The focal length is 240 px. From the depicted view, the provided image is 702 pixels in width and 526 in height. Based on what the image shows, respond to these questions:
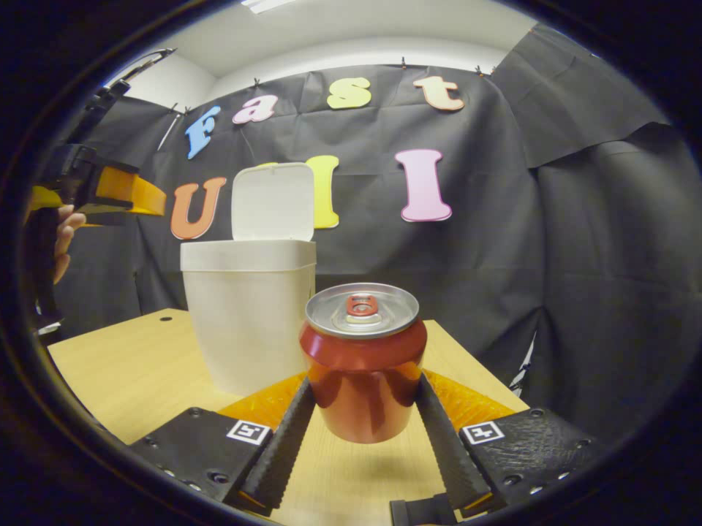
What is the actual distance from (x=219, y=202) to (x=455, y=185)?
2.960 feet

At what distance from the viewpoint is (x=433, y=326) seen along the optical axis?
0.682 m

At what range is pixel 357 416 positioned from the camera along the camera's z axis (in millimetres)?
98

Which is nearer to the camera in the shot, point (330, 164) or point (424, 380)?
point (424, 380)

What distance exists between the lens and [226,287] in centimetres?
29.0

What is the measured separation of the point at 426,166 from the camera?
69.5cm

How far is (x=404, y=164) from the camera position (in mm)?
715

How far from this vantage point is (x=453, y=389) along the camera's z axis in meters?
0.101

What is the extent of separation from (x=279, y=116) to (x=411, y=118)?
565 millimetres

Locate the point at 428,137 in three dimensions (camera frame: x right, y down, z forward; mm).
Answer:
(270, -519, 699)

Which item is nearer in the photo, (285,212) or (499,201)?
(285,212)

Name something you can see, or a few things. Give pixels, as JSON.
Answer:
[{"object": "desktop", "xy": [131, 372]}]

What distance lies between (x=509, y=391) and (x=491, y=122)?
987mm

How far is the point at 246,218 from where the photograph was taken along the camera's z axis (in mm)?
483

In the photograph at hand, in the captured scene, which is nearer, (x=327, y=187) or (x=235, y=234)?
(x=235, y=234)

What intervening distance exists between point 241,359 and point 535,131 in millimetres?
1117

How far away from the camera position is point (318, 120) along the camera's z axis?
31.06 inches

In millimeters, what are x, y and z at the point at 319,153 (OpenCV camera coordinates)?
(-126, -464, 785)
